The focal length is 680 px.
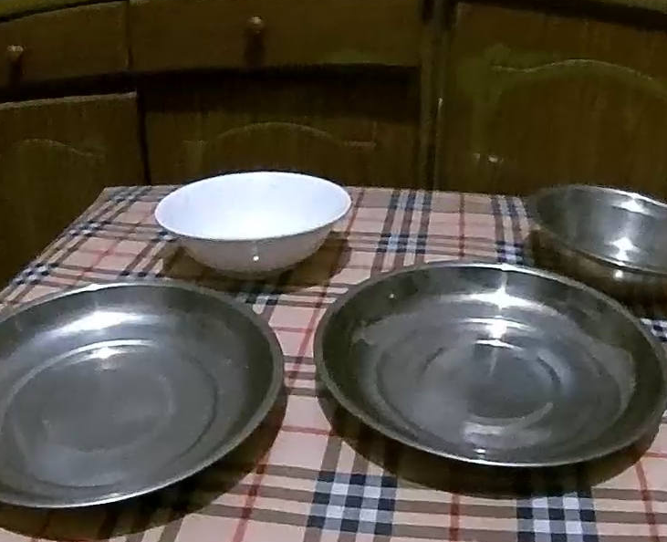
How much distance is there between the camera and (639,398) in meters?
0.360

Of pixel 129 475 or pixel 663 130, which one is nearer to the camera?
pixel 129 475

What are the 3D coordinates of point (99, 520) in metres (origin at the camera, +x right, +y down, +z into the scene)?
(-0.119, 0.118, 0.308)

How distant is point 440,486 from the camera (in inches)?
12.88

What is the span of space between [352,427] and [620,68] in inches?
23.82

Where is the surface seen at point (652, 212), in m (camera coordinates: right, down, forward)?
(0.281, -0.063, 0.563)

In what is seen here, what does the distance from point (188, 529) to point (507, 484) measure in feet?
0.530

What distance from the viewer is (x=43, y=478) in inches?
12.96

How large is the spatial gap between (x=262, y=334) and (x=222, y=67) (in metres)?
0.518

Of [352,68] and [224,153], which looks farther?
[224,153]

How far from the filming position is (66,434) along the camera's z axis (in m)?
0.363

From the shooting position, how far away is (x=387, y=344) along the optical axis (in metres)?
0.429

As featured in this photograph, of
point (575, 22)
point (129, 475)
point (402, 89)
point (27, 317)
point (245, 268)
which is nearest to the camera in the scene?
point (129, 475)

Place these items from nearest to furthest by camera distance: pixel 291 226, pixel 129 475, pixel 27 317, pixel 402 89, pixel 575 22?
pixel 129 475 < pixel 27 317 < pixel 291 226 < pixel 575 22 < pixel 402 89

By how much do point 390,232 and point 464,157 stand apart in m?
0.276

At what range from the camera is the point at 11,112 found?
36.10 inches

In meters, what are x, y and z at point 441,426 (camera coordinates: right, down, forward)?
(0.060, 0.086, 0.369)

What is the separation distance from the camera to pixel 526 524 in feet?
0.983

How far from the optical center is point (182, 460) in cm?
33.6

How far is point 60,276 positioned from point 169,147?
41.1cm

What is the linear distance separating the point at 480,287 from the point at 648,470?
0.183m

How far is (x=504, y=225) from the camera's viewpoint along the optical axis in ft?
2.032

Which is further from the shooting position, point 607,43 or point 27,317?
point 607,43
